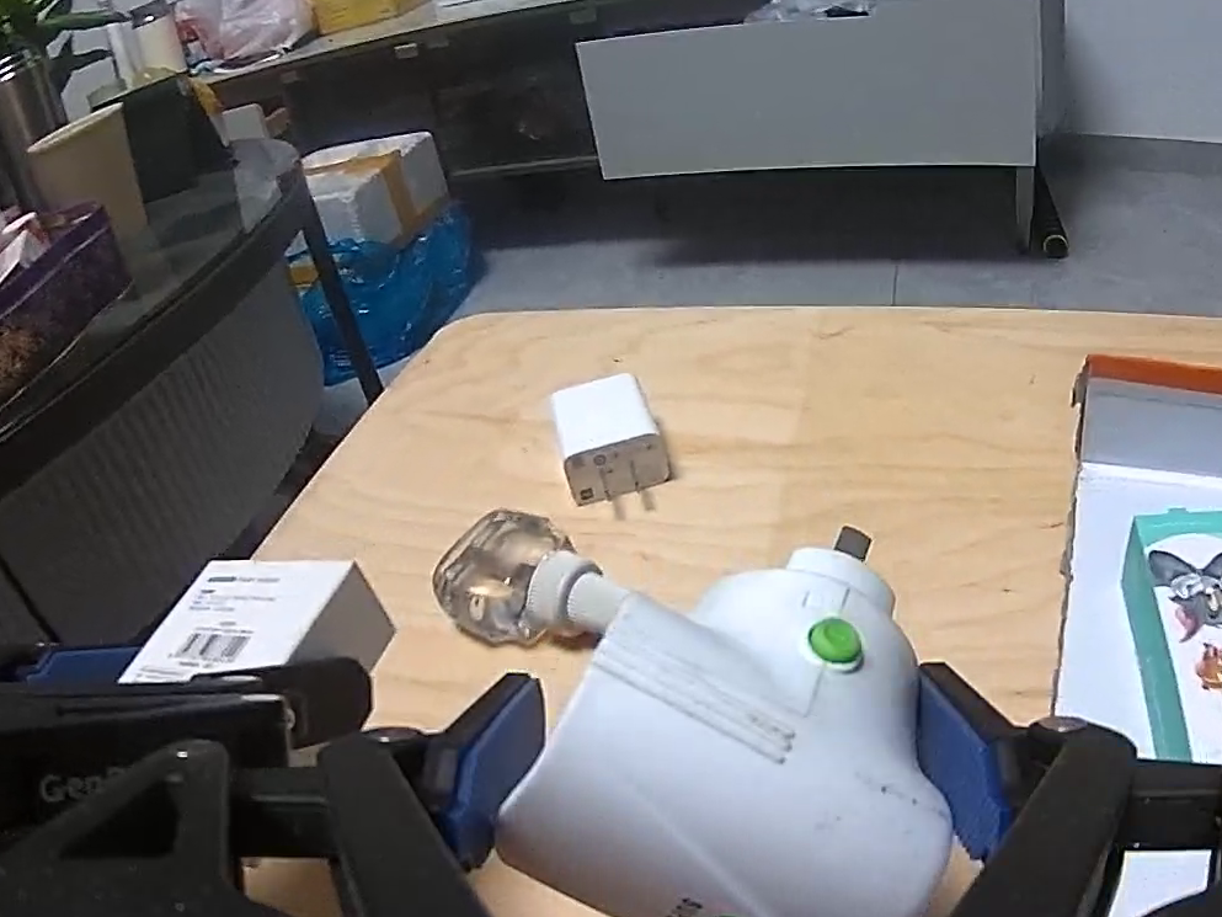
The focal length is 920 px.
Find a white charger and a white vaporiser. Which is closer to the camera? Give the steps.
White charger: at (607, 435), depth ≈ 35.3 cm
White vaporiser: at (730, 779), depth ≈ 10.1 cm
Comparison: 10.1 < 35.3
Answer: white vaporiser
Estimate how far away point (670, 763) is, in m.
0.101
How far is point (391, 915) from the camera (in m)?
0.060
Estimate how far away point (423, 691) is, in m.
0.295
